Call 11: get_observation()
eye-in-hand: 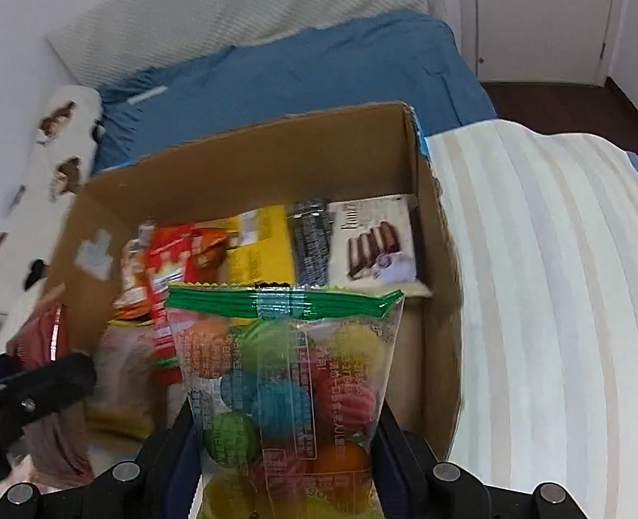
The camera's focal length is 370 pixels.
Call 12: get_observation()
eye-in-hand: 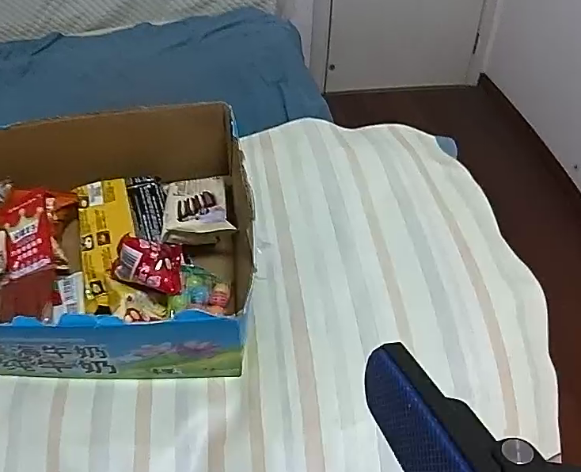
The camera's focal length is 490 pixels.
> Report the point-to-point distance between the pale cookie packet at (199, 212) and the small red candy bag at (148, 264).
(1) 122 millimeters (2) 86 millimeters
(2)
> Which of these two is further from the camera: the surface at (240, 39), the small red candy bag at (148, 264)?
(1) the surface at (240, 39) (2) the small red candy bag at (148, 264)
(1)
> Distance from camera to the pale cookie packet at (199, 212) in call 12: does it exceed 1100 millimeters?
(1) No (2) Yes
(1)
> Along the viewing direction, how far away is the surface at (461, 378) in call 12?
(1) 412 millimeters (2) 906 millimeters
(1)
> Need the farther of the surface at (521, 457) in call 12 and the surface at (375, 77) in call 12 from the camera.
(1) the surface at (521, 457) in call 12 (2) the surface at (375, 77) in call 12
(2)
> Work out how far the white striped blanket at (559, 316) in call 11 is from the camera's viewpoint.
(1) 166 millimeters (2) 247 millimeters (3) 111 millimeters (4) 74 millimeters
(2)
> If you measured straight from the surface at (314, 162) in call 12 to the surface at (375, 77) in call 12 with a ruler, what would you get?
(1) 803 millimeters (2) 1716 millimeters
(2)
